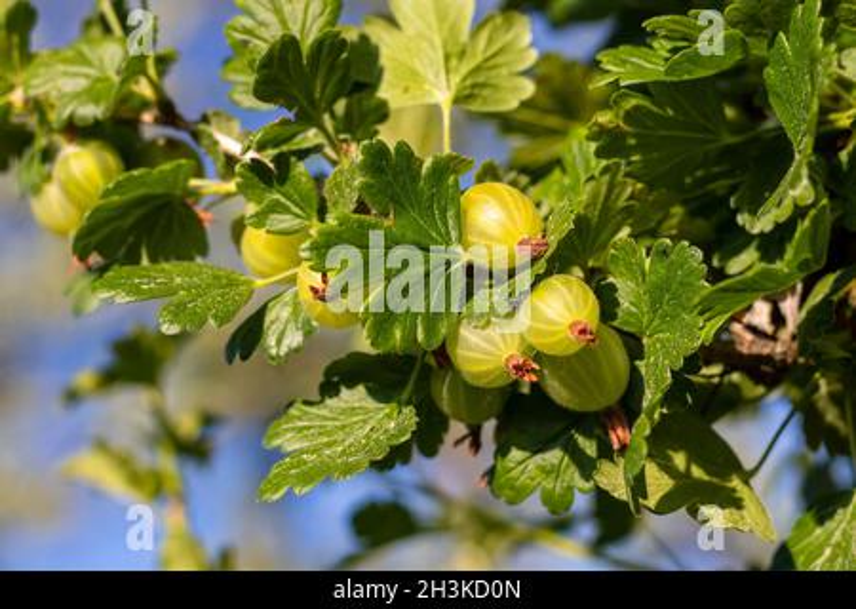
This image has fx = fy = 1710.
### Compared to 3 cm, is the gooseberry seen at (x=491, y=354) wider? Answer yes or no.
no

### Please determine how far apart the gooseberry seen at (x=491, y=354) and the green leaf seen at (x=657, y=320) are. In centimeters, please.
The gooseberry seen at (x=491, y=354) and the green leaf seen at (x=657, y=320) are 3.3 cm apart.

### Estimate how far from the lens the green leaf seen at (x=657, y=320) is. In centimeters, please.
The green leaf seen at (x=657, y=320) is at a depth of 33.3 cm.

### What's the physical length of the green leaf seen at (x=657, y=320) (centimeters)?
The true length of the green leaf seen at (x=657, y=320), not its pixel size, is 4.5 cm.

